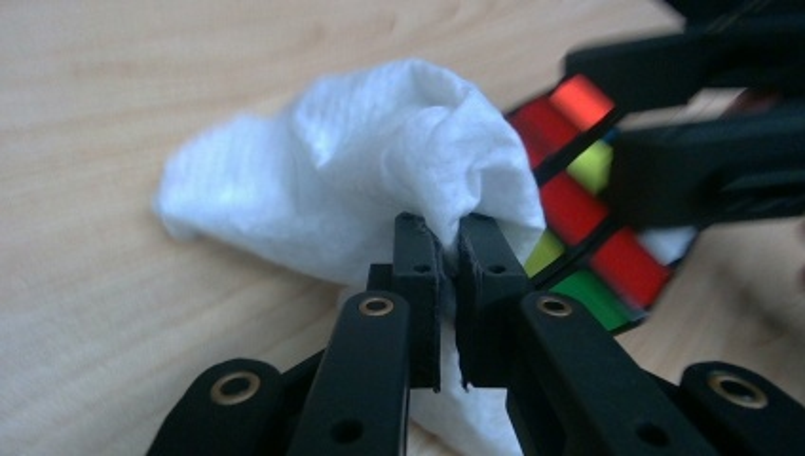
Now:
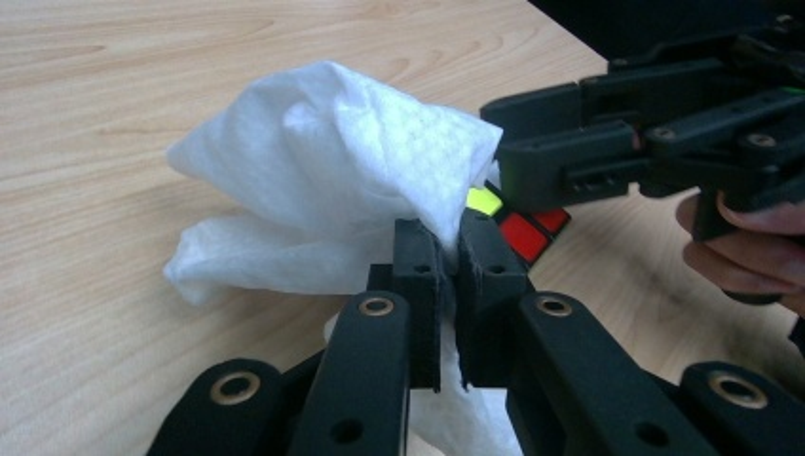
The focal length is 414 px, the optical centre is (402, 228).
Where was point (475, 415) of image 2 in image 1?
moved
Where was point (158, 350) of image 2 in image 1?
[127, 362]
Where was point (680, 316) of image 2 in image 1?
[779, 344]
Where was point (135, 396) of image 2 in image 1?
[90, 425]
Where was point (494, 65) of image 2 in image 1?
[559, 20]
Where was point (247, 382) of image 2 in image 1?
on the gripper
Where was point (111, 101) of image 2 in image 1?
[93, 31]
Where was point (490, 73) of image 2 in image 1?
[554, 29]
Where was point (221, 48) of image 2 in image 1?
out of view
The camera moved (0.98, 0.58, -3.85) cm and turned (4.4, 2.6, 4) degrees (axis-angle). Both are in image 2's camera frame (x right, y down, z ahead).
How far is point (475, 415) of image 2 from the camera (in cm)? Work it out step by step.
Match in image 1: it moved, so can't triangulate
Depth ~ 8.5 cm
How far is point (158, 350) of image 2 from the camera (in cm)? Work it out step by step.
Match in image 1: (127, 362)
Lens distortion: small
Corrected for the turn = (127, 362) rotated by (-4.4, -2.6, -4) degrees = (102, 424)
Disparity in y = 424 - 350 = 74 px
Pixels from centre = 424 - 228 = 196 px
Depth = (focal length * move down - pixels from centre * move ahead) / disparity = (414 * 0.58 - 196 * (-3.85)) / 74 = (240.12 - (-754.6)) / 74 = 994.72 / 74 = 13.4 cm
